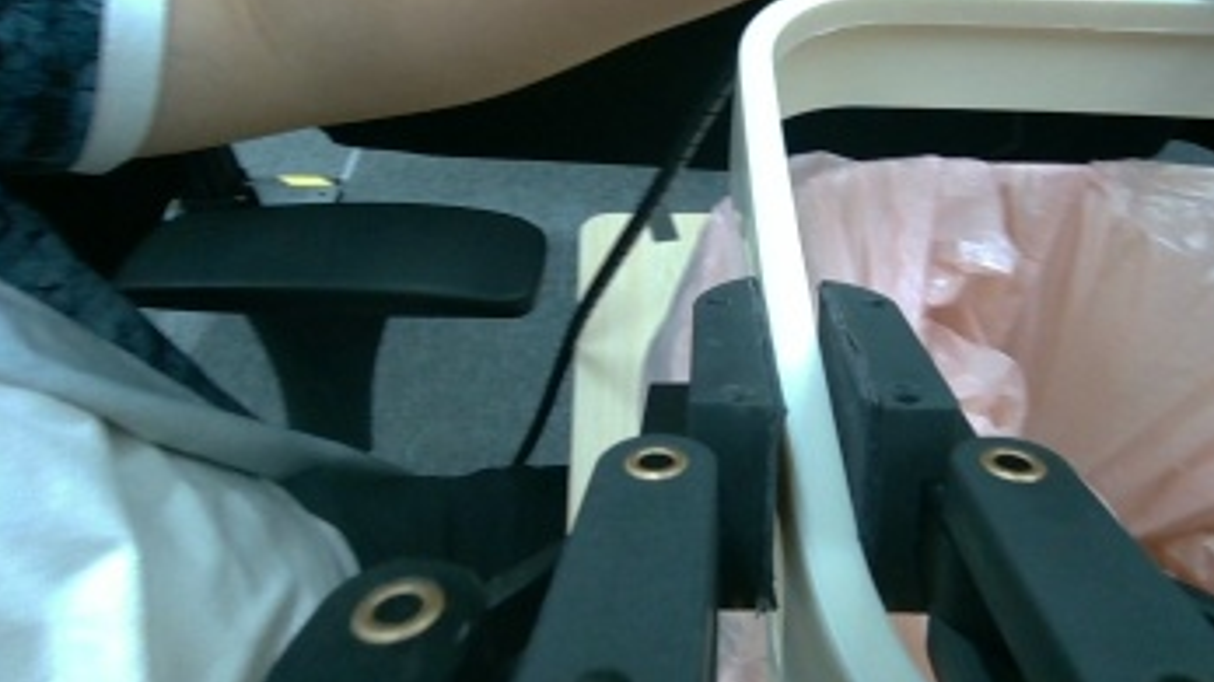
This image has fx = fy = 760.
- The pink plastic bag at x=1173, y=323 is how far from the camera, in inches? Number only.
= 8.4
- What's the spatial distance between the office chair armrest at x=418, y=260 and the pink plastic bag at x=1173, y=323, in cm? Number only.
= 42.9
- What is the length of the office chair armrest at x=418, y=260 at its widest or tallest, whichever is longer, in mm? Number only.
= 254
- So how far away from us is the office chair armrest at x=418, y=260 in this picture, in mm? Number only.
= 492
